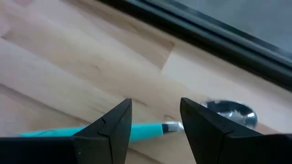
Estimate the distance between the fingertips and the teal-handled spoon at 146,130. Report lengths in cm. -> The teal-handled spoon at 146,130 is 2.6 cm away.
